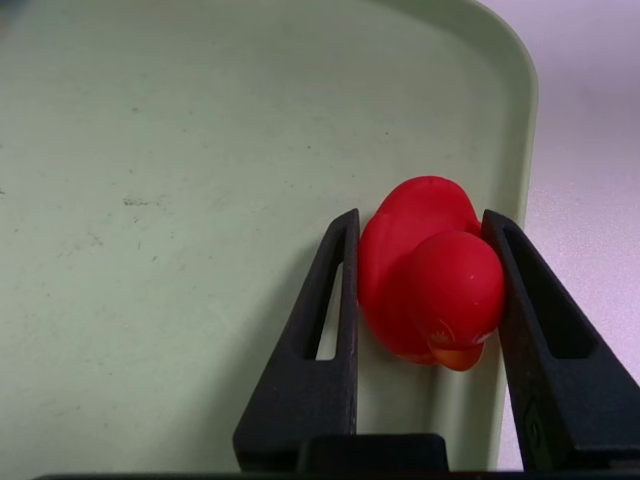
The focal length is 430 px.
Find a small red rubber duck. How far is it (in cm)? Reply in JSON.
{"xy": [428, 279], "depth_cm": 9.4}
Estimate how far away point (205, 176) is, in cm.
13.3
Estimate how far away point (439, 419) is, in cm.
12.4
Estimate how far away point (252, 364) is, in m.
0.12
